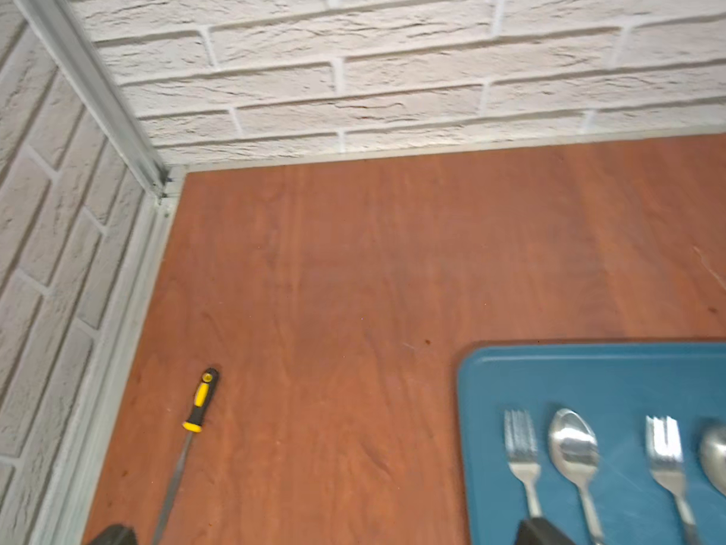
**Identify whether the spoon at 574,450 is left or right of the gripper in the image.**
right

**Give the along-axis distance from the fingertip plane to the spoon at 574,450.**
19.0 centimetres

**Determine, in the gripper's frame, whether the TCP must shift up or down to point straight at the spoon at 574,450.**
down

